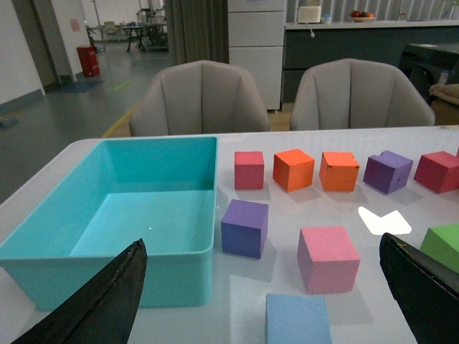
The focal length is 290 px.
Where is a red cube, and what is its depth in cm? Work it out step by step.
Location: (437, 171)
Edge pixels: (436, 152), (436, 193)
Size in the image = 193 - 152 = 41 px
Physical size ≈ 8.3 cm
Distance from the camera = focal length · physical size / size in the image = 290 · 8.3 / 41 = 58.7 cm
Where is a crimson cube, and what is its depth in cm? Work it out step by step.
Location: (249, 170)
Edge pixels: (249, 151), (249, 189)
Size in the image = 189 - 151 = 38 px
Physical size ≈ 7.8 cm
Distance from the camera = focal length · physical size / size in the image = 290 · 7.8 / 38 = 59.5 cm
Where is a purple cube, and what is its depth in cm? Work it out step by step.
Location: (244, 228)
Edge pixels: (240, 255), (248, 201)
Size in the image = √((248 - 240)² + (255 - 201)²) = 55 px
Physical size ≈ 8.1 cm
Distance from the camera = focal length · physical size / size in the image = 290 · 8.1 / 55 = 42.7 cm
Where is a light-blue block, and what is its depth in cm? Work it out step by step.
Location: (297, 319)
Edge pixels: (265, 318), (328, 318)
Size in the image = 328 - 265 = 63 px
Physical size ≈ 6.1 cm
Distance from the camera = focal length · physical size / size in the image = 290 · 6.1 / 63 = 28.1 cm
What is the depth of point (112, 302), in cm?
7.6
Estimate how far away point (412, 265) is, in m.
0.08
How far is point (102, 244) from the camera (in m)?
0.46
